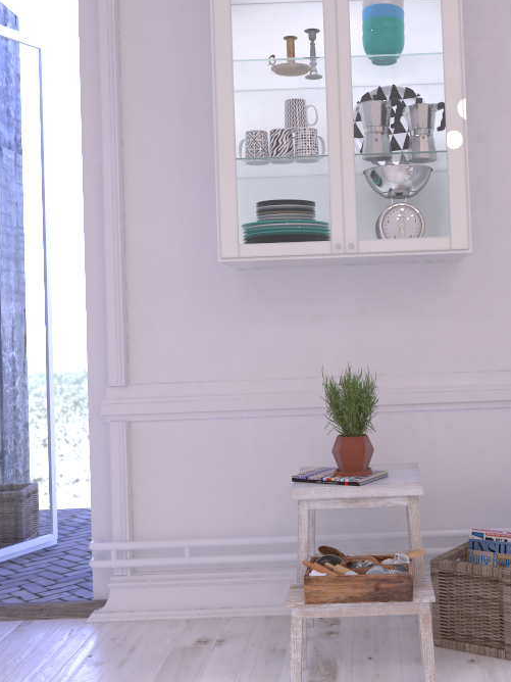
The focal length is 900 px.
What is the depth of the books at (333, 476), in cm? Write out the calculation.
Edge pixels: (295, 474), (383, 478)
Physical span: about 27.5 cm
Span in the image = sqrt((383 - 295)^2 + (478 - 474)^2) = 88 px
Depth = focal length * physical span / span in the image = 900 * 27.5 / 88 = 281.2 cm
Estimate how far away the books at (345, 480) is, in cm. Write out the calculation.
Edge pixels: (291, 477), (386, 477)
Physical span: about 29.7 cm
Span in the image = 386 - 291 = 95 px
Depth = focal length * physical span / span in the image = 900 * 29.7 / 95 = 281.4 cm
